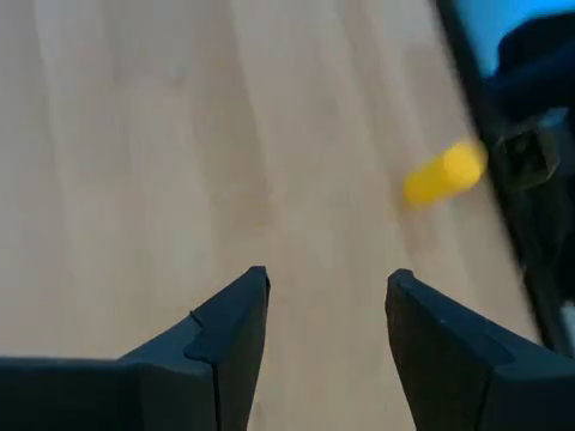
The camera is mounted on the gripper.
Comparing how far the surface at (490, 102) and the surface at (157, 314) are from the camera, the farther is the surface at (490, 102).
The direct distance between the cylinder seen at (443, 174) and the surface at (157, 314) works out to 218 mm.
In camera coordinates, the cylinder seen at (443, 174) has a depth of 269 mm.
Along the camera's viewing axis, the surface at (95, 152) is 275 mm out.
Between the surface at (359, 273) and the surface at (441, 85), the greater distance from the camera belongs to the surface at (441, 85).
